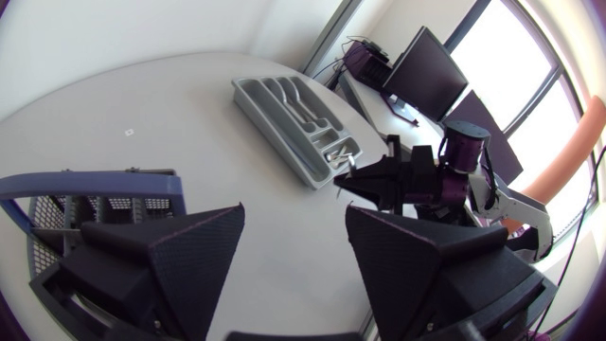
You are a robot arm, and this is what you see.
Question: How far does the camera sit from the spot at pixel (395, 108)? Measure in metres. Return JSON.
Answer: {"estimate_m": 1.278}

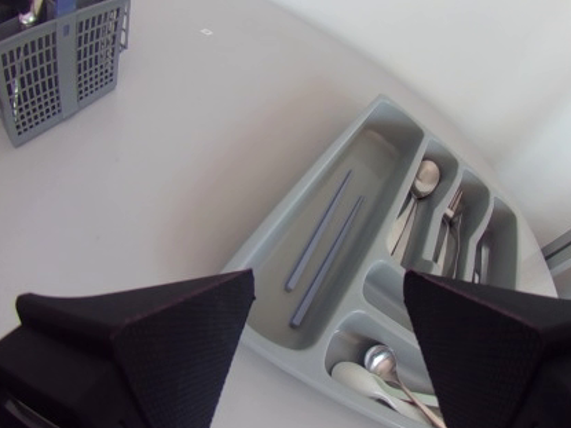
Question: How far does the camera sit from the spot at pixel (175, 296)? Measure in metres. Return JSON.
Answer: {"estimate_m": 0.070}

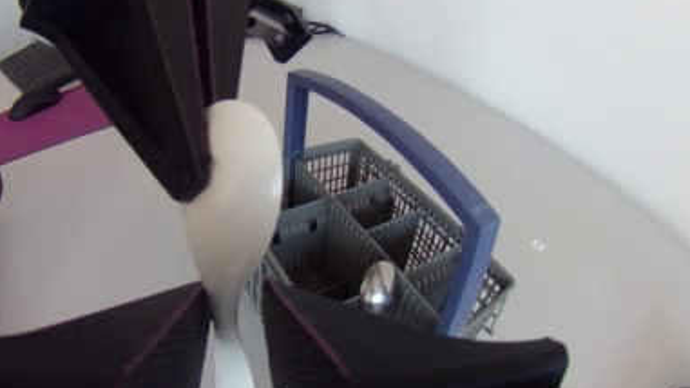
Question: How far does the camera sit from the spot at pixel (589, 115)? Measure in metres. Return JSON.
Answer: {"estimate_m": 0.629}

